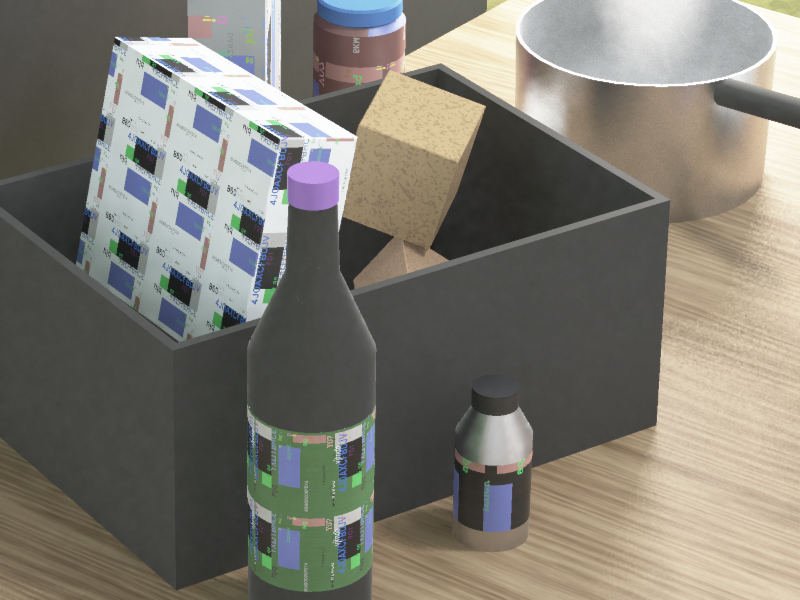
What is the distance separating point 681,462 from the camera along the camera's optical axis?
2.311m

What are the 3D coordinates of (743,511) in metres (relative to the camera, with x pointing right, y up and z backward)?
(0.223, -0.137, -2.257)

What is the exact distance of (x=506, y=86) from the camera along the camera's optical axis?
2841mm

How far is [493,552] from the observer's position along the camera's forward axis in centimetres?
220.7

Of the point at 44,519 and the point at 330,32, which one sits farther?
the point at 330,32

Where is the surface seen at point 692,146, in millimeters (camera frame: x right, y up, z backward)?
(218, 115, -2598)

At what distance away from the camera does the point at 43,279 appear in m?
2.205

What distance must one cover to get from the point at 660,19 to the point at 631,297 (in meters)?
0.515

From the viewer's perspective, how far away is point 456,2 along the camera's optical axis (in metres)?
3.147

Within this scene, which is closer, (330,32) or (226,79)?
(226,79)

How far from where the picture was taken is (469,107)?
7.688 feet

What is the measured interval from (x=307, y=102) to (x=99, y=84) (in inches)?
15.29

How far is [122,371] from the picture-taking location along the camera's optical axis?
7.036ft

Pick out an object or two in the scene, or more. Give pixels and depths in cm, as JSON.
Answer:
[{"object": "bottle", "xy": [311, 415], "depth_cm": 203.1}, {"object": "box", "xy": [410, 158], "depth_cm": 229.5}]

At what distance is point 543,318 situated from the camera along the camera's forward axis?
225.1 centimetres

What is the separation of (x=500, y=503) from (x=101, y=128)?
0.362 meters

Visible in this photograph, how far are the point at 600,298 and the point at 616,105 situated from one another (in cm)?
33.9

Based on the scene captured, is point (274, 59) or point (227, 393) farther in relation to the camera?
point (274, 59)
